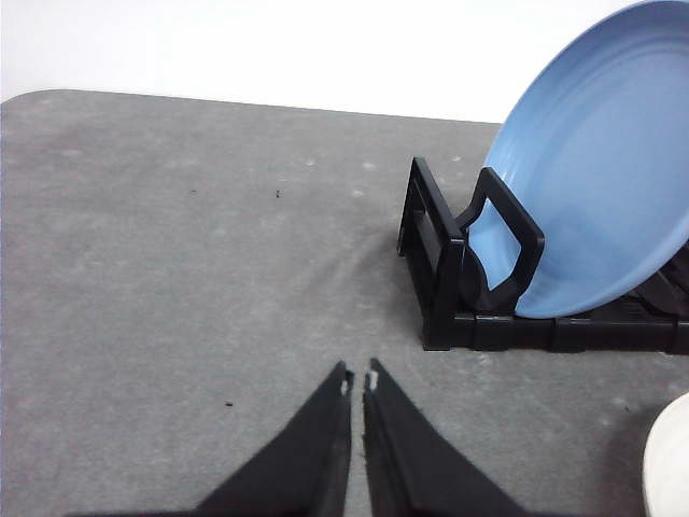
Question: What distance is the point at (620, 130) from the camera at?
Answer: about 11.9 inches

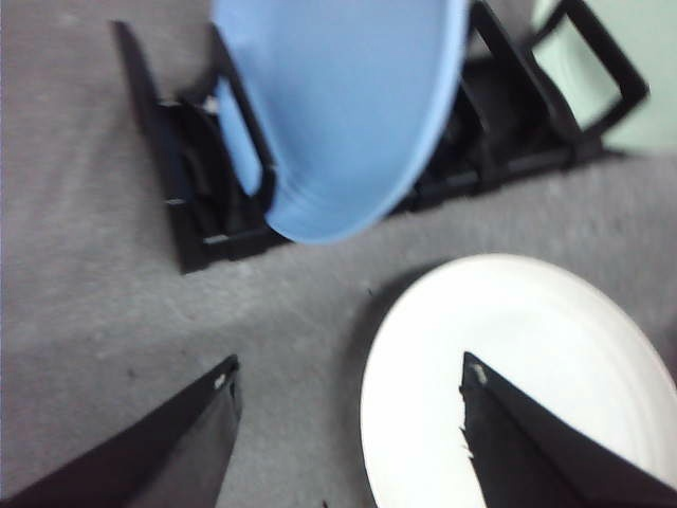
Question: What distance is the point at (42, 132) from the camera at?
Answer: about 12.1 inches

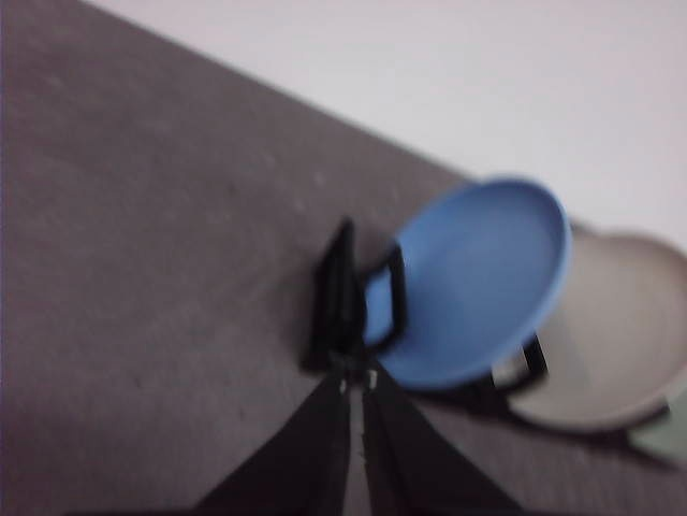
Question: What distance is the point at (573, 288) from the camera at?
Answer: about 19.1 inches

